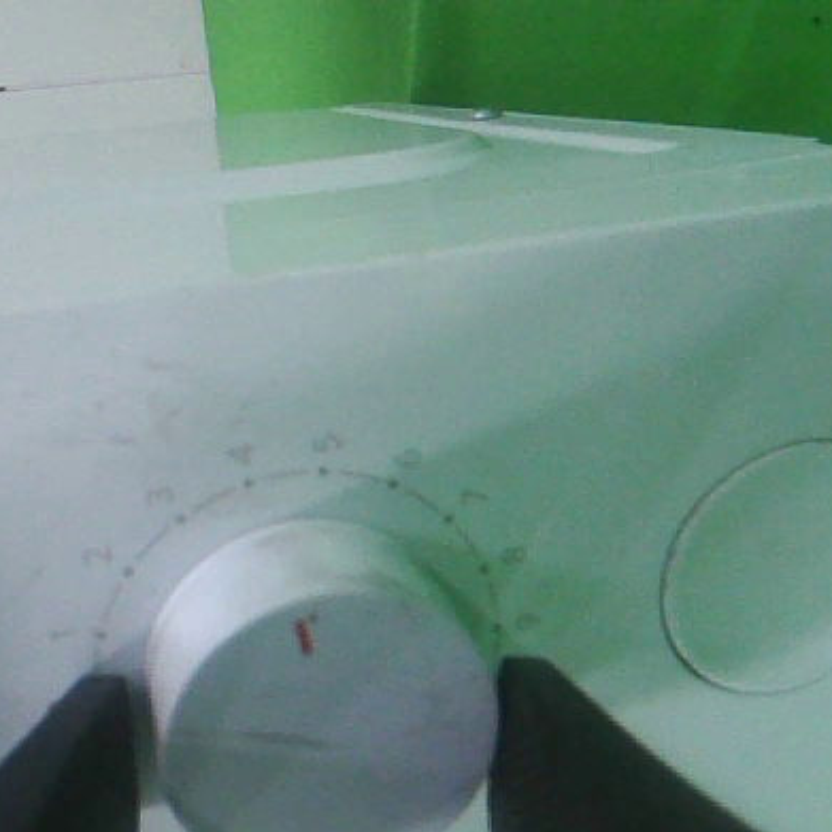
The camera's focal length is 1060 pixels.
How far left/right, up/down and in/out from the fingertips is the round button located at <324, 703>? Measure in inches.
0.1 in right / 0.5 in up / 0.4 in back.
